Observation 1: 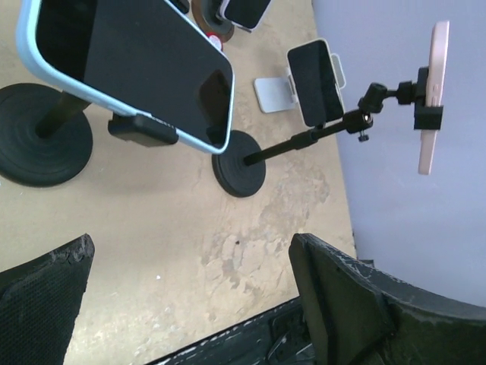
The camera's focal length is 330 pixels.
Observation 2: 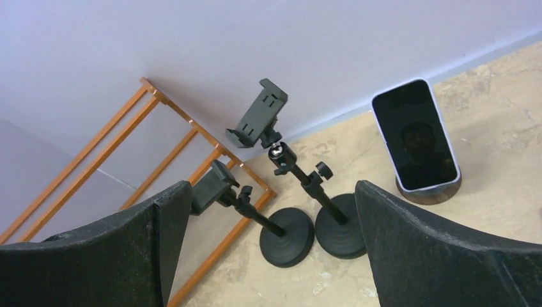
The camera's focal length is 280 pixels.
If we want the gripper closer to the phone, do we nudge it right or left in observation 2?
right
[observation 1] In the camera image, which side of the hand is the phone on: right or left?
left
